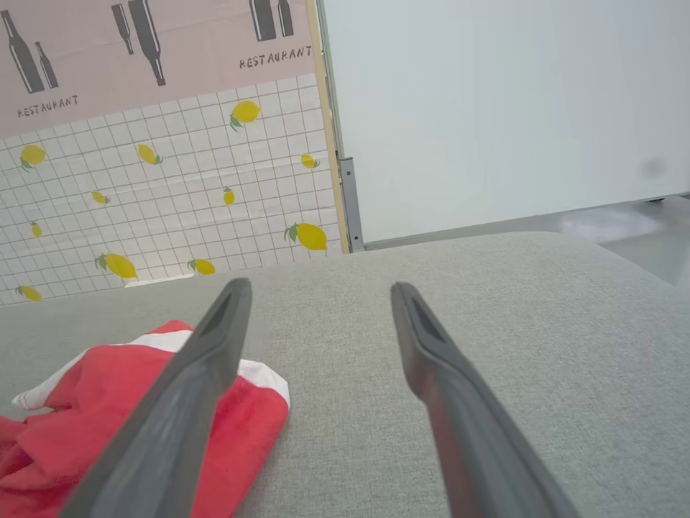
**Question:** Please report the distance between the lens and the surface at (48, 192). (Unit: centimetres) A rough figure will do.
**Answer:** 89

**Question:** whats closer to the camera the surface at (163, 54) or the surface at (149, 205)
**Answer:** surface at (163, 54)

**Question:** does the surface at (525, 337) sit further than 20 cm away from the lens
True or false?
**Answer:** true

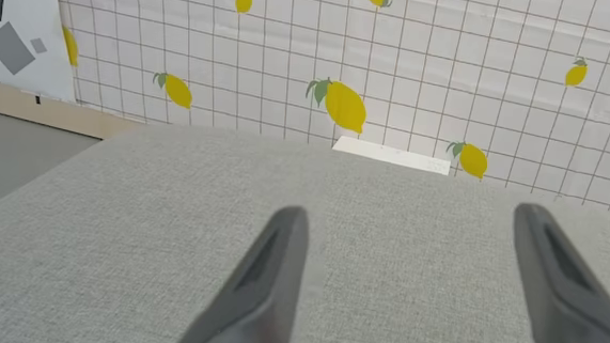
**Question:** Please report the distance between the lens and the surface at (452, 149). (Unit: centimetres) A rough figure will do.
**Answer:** 94

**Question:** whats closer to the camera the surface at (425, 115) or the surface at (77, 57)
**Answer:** surface at (425, 115)

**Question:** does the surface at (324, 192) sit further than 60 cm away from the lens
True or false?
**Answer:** false

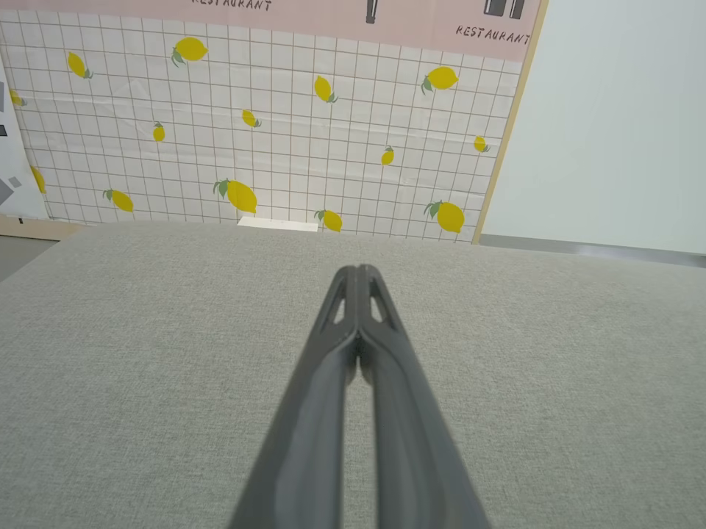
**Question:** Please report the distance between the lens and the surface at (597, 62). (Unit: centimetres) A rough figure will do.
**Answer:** 92

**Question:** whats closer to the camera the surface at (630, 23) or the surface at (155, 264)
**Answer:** surface at (155, 264)

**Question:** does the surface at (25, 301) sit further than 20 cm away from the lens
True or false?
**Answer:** true

